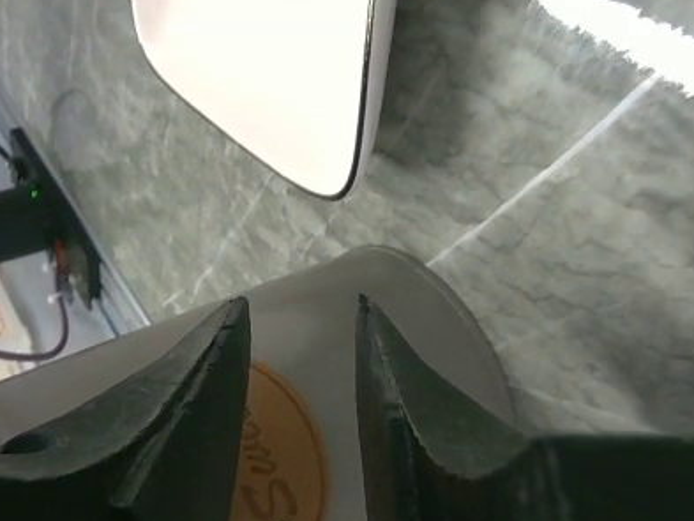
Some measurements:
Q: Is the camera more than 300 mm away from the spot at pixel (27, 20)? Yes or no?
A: Yes.
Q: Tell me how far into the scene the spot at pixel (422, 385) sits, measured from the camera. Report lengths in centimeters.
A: 9.6 cm.
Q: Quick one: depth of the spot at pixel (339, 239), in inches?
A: 10.5 in.
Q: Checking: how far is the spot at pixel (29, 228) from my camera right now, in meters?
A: 0.591 m.
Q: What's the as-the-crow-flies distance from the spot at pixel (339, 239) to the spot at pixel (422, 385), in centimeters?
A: 17.3 cm.
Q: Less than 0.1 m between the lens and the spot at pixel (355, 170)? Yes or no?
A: No.
